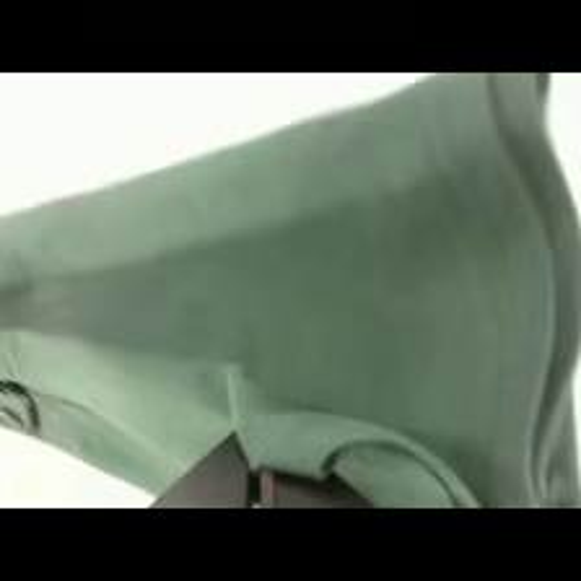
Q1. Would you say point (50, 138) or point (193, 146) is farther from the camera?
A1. point (50, 138)

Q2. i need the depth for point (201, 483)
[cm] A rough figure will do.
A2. approximately 14 cm

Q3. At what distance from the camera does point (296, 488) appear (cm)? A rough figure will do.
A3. approximately 14 cm

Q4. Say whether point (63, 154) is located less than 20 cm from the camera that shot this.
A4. no

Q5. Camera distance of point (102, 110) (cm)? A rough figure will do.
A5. approximately 32 cm

